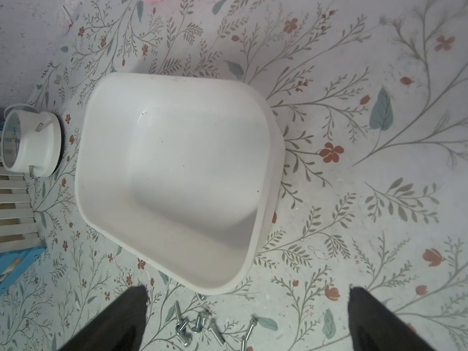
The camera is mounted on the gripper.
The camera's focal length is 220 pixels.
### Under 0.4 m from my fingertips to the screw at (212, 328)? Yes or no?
yes

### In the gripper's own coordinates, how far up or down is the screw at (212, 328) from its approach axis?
0.170 m down

